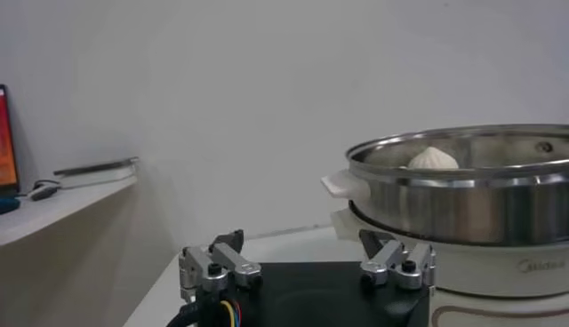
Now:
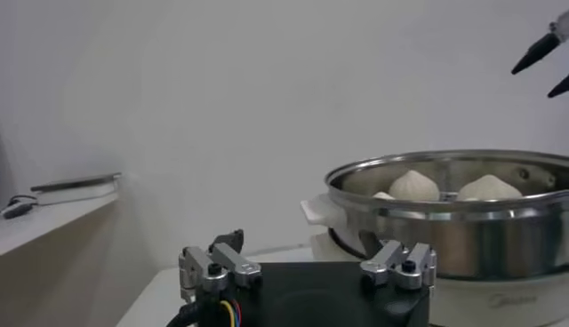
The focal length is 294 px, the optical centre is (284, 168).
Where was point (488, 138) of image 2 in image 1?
[506, 116]
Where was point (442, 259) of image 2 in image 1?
[464, 227]
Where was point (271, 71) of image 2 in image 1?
[284, 52]
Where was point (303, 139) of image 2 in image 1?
[317, 120]
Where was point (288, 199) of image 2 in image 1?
[303, 180]
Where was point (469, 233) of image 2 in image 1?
[494, 200]
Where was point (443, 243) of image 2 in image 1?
[466, 210]
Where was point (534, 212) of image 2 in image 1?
[562, 178]
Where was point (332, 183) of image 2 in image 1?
[353, 157]
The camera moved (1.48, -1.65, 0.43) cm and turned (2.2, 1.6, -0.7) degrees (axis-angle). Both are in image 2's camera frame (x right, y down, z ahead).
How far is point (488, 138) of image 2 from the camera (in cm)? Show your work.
Match in image 1: (506, 116)
Lens distortion: small
Without the rotation = (506, 116) rotated by (-2.2, -1.6, 0.7) degrees = (493, 131)
Disparity in y = 131 - 138 = -7 px, too small to triangulate
Depth ≈ 68.8 cm
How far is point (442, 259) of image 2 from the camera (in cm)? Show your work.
Match in image 1: (464, 227)
Lens distortion: small
Without the rotation = (464, 227) rotated by (-2.2, -1.6, 0.7) degrees = (454, 240)
Disparity in y = 240 - 259 = -19 px
Pixels from centre = 240 - 168 = 72 px
Depth = (focal length · move down - pixels from centre · move ahead) / disparity = (294 · (-1.65) - 72 · 0.43) / (-19) = (-485.1 - 30.96) / (-19) = -516.06 / (-19) = 27.2 cm
